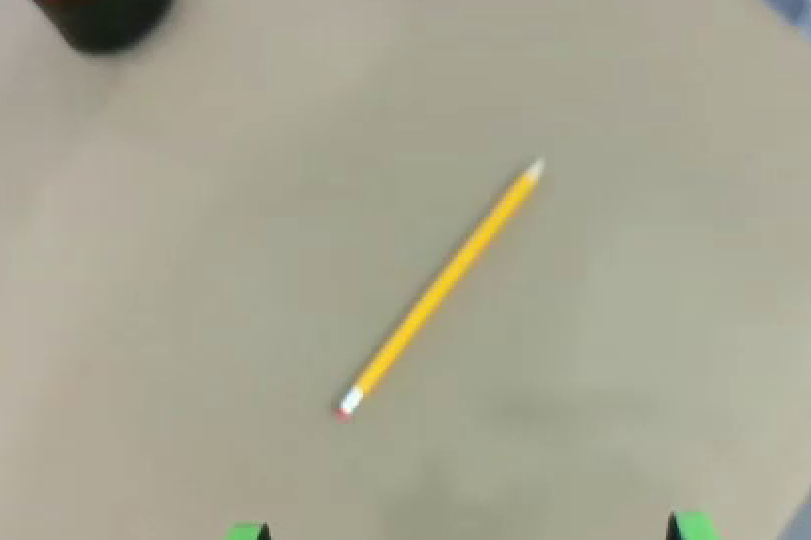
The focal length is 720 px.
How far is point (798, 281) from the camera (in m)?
0.381
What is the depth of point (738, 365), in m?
0.380
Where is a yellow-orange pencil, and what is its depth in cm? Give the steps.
Location: (527, 182)
Opposite edges: (338, 413), (543, 161)
Apparent size = √((543 − 338)² + (413 − 161)²) = 325 px
Real size ≈ 15.5 cm
Depth = focal length × real size / apparent size = 720 × 15.5 / 325 = 34.3 cm
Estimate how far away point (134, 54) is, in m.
0.297
